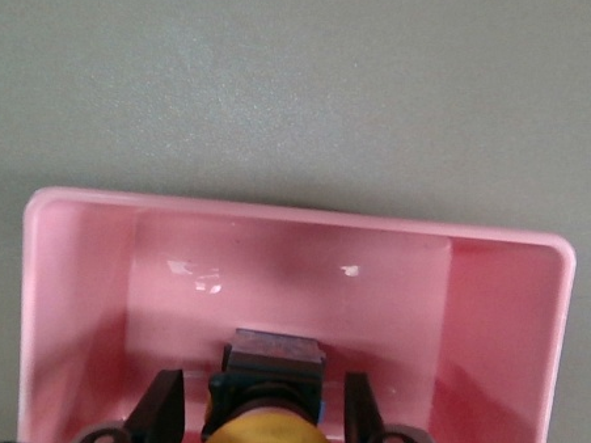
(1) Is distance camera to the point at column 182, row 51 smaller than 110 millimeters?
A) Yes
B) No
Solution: B) No
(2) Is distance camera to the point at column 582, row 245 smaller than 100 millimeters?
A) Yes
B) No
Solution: B) No
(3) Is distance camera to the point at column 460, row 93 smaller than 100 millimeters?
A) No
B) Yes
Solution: A) No
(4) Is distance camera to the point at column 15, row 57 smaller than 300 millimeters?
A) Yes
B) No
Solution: A) Yes
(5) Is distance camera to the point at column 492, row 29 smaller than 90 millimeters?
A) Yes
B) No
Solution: B) No
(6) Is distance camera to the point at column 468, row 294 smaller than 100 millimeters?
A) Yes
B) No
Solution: B) No
